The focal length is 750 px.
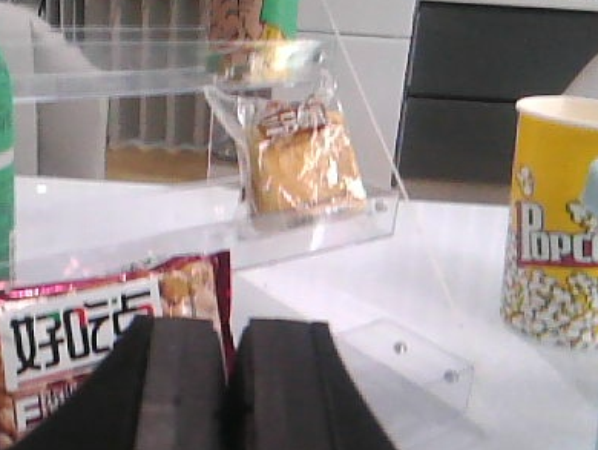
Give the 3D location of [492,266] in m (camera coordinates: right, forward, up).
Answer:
(0.191, 0.770, -0.041)

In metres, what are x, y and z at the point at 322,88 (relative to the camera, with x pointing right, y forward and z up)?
(0.017, 0.536, 0.097)

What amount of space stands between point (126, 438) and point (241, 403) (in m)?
0.016

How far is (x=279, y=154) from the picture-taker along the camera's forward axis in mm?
477

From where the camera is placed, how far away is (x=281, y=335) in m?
0.108

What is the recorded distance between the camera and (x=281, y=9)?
1.690 ft

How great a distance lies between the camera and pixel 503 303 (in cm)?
65.5

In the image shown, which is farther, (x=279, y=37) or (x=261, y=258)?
(x=279, y=37)

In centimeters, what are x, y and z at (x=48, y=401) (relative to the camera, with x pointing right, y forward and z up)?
(-11.1, 32.9, -7.8)

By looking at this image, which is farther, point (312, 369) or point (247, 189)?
point (247, 189)

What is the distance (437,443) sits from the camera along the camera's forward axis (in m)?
0.480

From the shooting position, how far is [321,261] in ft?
2.437

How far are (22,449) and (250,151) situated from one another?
40.2 centimetres

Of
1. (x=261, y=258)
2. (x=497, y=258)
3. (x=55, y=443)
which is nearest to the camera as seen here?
(x=55, y=443)

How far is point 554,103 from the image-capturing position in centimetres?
64.4

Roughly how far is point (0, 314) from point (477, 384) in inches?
13.96

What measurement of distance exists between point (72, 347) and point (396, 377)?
0.279m

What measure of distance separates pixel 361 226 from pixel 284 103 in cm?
10.0

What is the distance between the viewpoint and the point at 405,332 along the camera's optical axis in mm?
615

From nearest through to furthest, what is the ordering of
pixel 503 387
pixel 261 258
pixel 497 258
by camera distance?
pixel 261 258 < pixel 503 387 < pixel 497 258

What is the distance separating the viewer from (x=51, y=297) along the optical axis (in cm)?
33.2

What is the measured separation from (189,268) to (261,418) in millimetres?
297

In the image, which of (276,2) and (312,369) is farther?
(276,2)
